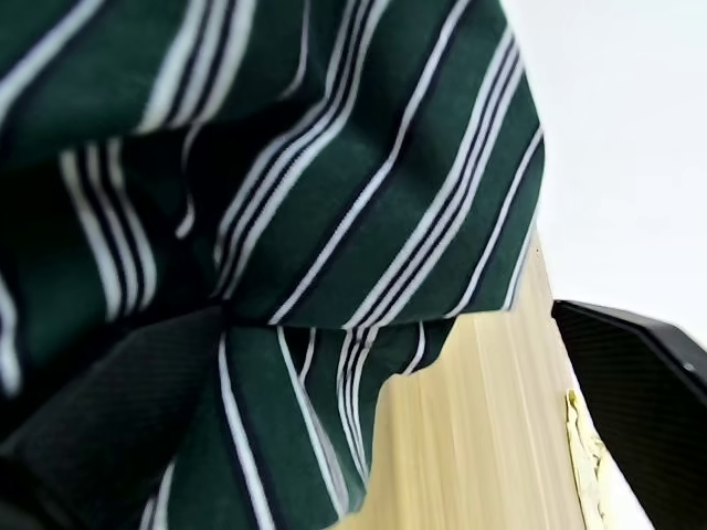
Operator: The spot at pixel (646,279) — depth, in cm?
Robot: Estimated at 57.3 cm.
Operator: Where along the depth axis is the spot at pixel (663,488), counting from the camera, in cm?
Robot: Estimated at 5.6 cm.
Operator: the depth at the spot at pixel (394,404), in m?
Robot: Its depth is about 0.185 m.
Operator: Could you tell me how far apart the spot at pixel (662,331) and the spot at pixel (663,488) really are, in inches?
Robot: roughly 1.1 in
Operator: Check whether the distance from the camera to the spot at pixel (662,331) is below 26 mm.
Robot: no
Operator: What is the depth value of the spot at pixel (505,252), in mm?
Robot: Maybe 114 mm.
